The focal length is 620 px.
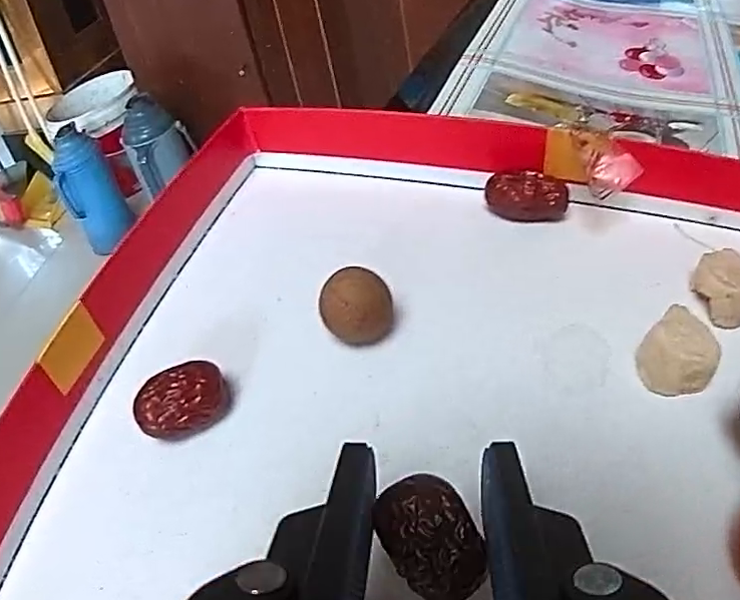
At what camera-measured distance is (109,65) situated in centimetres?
181.0

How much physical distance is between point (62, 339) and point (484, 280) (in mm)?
134

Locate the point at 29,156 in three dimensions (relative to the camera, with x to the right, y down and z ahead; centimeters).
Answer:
(-119.7, -49.7, 188.1)

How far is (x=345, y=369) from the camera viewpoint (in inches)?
7.06

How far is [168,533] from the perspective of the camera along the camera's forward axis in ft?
0.490

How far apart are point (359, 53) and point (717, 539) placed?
4.925 feet

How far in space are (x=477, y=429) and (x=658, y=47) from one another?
0.997ft

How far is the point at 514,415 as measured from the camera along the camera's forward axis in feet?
0.530

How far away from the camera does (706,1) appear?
389 millimetres

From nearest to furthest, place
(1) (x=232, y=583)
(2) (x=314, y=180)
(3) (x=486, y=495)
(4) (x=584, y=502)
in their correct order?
(1) (x=232, y=583) < (3) (x=486, y=495) < (4) (x=584, y=502) < (2) (x=314, y=180)

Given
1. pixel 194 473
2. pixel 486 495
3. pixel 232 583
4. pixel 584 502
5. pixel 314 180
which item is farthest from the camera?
pixel 314 180

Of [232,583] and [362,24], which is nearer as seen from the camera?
[232,583]

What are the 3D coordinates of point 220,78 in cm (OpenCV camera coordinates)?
(-38.2, -55.2, 144.7)

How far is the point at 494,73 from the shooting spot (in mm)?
307

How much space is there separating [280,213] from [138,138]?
1.351 metres

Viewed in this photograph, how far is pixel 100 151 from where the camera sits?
1459mm

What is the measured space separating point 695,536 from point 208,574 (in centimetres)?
12.2

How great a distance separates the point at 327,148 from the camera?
0.247 metres

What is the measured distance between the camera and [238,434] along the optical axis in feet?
0.551

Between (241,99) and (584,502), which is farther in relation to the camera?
(241,99)

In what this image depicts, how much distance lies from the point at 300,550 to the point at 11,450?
0.110 meters

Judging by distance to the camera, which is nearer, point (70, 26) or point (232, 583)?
point (232, 583)

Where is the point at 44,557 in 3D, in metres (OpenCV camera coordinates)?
(-0.094, 0.072, 0.147)
